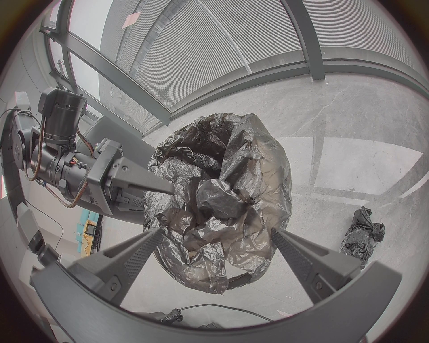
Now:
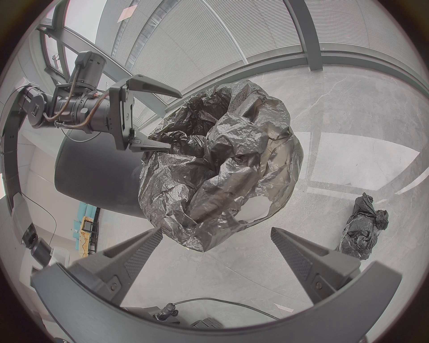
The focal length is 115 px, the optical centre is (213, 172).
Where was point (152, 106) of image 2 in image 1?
[156, 113]
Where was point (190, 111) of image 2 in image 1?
[199, 131]
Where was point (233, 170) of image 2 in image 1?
moved
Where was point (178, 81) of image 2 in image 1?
[183, 89]
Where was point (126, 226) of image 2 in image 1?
[130, 232]
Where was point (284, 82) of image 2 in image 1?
[287, 93]
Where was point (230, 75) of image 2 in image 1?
[233, 85]
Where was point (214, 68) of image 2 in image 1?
[217, 77]
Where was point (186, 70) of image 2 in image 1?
[190, 79]
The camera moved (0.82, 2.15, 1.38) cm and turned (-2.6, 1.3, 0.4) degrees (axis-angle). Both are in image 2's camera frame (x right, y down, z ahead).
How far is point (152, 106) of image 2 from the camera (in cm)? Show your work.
Same point in image 1: (156, 113)
Lens distortion: too large to triangulate
Estimated depth ~ 111.2 cm
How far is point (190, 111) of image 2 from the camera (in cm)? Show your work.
Same point in image 1: (199, 131)
Lens distortion: too large to triangulate
Estimated depth ~ 20.4 cm
